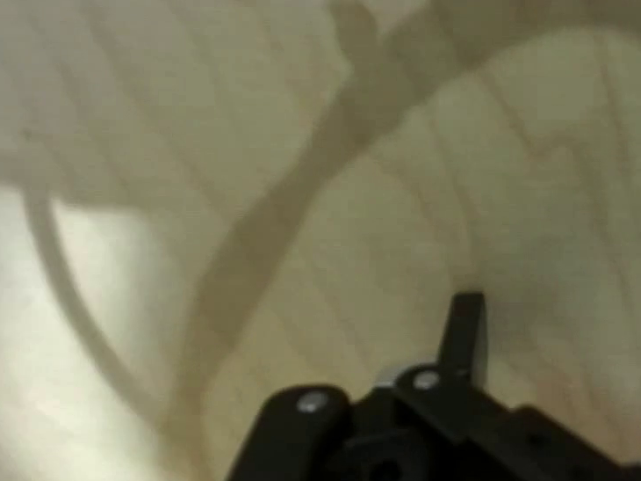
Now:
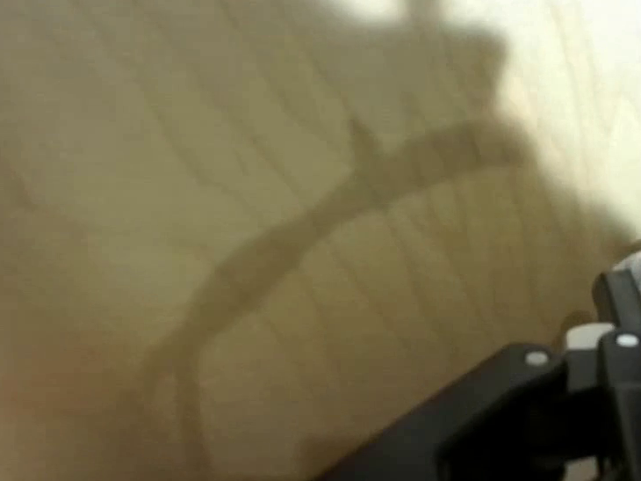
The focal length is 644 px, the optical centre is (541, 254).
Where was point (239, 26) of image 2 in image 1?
[256, 262]
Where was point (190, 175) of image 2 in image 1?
[183, 399]
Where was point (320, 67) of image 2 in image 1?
[338, 310]
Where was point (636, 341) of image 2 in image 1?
on the gripper
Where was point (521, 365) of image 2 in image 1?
on the gripper
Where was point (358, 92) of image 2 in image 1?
[377, 339]
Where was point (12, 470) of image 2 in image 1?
out of view
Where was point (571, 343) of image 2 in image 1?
on the gripper
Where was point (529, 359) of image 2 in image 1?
on the gripper
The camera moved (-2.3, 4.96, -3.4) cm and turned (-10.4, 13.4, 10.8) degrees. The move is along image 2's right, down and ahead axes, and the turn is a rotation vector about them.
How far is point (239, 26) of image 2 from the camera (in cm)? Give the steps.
Match in image 1: (256, 262)
Lens distortion: small
Corrected for the turn = (256, 262) rotated by (10.4, -13.4, -10.8) degrees = (45, 215)
Parallax in x = 45 - 239 = -194 px
Pixels from centre = 45 - 541 = -496 px
Depth = (focal length · move right - pixels from centre · move ahead) / parallax = (644 · (-2.3) - (-496) · (-3.4)) / (-194) = (-1481.2 - 1686.4) / (-194) = -3167.6 / (-194) = 16.3 cm
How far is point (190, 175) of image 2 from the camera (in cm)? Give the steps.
Match in image 1: (183, 399)
Lens distortion: small
Corrected for the turn = (183, 399) rotated by (10.4, -13.4, -10.8) degrees = (1, 382)
Parallax in y = 382 - 175 = 207 px
Pixels from centre = 382 - 254 = 128 px
Depth = (focal length · move down - pixels from centre · move ahead) / parallax = (644 · 4.96 - 128 · (-3.4)) / 207 = (3194.24 - (-435.2)) / 207 = 3629.44 / 207 = 17.5 cm
